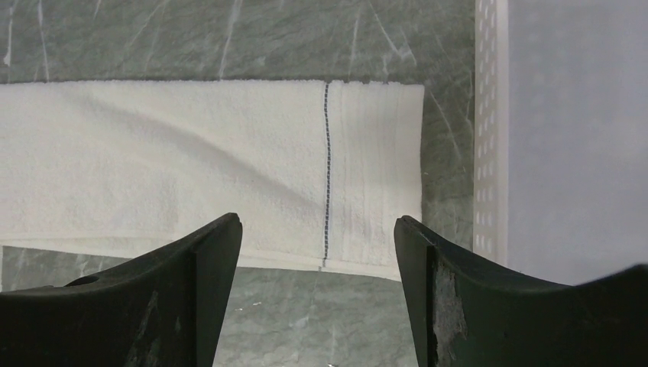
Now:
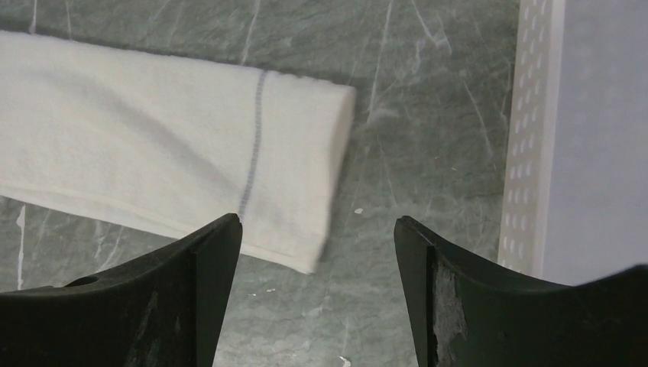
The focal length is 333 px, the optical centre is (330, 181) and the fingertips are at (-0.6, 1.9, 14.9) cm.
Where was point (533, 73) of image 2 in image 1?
[489, 80]
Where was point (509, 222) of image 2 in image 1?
[479, 220]
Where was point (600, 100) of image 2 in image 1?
[552, 102]
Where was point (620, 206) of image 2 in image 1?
[577, 199]
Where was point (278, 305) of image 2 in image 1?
[265, 318]
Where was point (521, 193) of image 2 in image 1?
[487, 192]
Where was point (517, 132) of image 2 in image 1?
[480, 135]
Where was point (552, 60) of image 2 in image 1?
[501, 68]
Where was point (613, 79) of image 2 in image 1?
[563, 83]
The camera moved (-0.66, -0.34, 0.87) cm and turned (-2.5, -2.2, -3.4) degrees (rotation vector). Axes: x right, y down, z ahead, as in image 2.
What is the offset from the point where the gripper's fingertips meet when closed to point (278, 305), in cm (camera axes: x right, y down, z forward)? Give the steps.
Match in image 1: (265, 318)
Lens distortion: small
Without the rotation = (265, 318) rotated by (2.5, 2.2, 3.4) degrees = (272, 297)
Disparity in y = 297 - 305 = -8 px, too small to triangulate
Depth ~ 26.1 cm
Right of the camera = (x - centre x) * depth / focal length = (278 - 330) * 26.1 / 333 = -4.1 cm
Down from the camera = (y - centre y) * depth / focal length = (305 - 181) * 26.1 / 333 = 9.7 cm
From the fingertips = (right, down, depth) - fingertips = (-4.1, 9.7, 26.1) - (-0.6, 1.9, 14.9) = (-3.5, 7.8, 11.2) cm
Between the fingers? no
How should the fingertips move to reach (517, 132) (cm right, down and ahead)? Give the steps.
Match in image 1: (480, 135)
Lens distortion: small
Without the rotation = (480, 135) rotated by (2.5, 2.2, 3.4) degrees = (500, 129)
Disparity in x = 500 - 517 = -17 px
Pixels from centre = 500 - 330 = 170 px
Depth = (focal length * move right - pixels from centre * move ahead) / disparity = (333 * (-0.66) - 170 * 0.87) / (-17) = (-219.78 - 147.9) / (-17) = -367.68 / (-17) = 21.6 cm
Right of the camera ~ 12.3 cm
Down from the camera ~ -3.2 cm
From the fingertips = (right, down, depth) - fingertips = (12.3, -3.2, 21.6) - (-0.6, 1.9, 14.9) = (12.9, -5.1, 6.7) cm
Between the fingers? no
